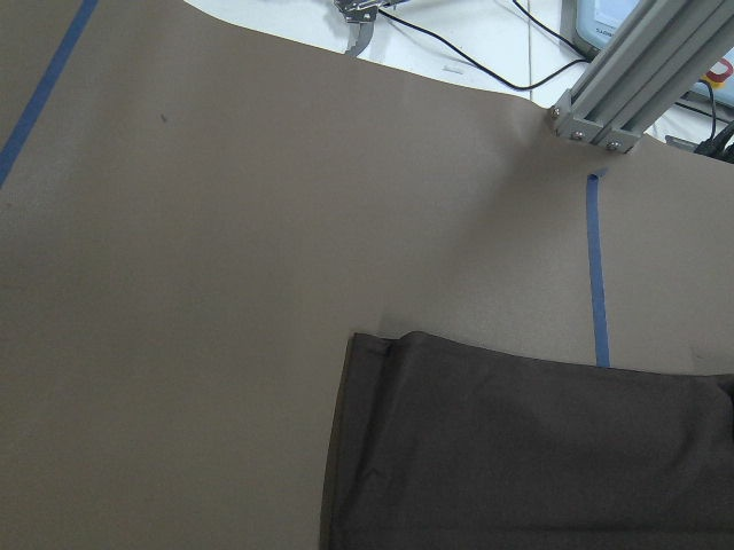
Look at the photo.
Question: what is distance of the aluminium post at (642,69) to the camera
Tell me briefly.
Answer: Estimated at 366 millimeters.

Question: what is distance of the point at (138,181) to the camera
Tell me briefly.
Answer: Estimated at 337 millimeters.

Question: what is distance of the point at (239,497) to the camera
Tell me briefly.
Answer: Estimated at 276 millimeters.

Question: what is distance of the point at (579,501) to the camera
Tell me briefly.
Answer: Estimated at 315 millimeters.

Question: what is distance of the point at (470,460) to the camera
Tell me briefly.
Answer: Estimated at 310 millimeters.

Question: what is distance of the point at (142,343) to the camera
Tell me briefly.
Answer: Estimated at 297 millimeters.

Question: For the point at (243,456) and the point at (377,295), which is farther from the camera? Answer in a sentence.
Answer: The point at (377,295) lies farther out.

